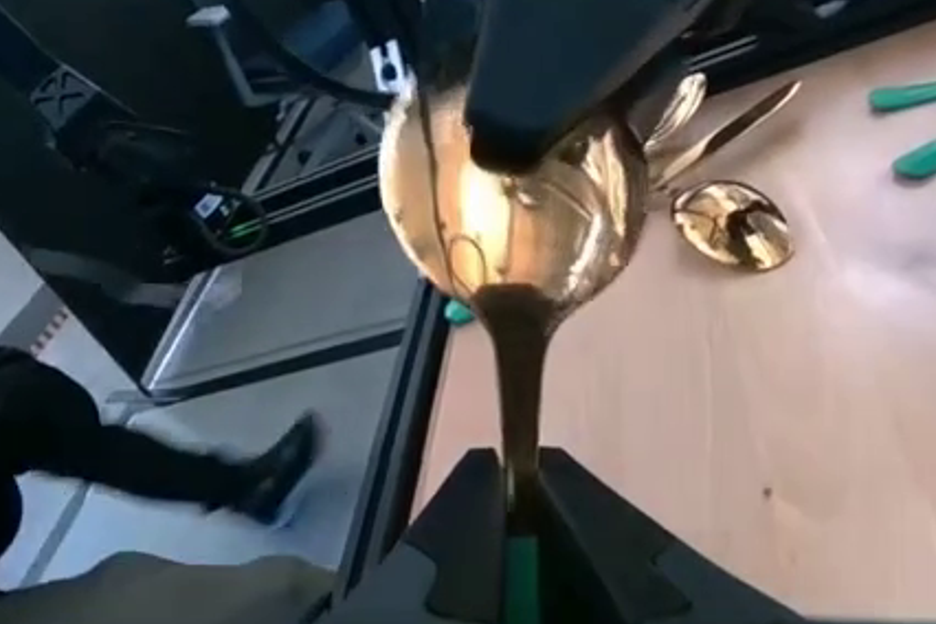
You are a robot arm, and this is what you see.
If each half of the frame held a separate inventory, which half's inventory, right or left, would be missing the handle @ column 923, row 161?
left
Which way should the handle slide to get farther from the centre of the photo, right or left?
right
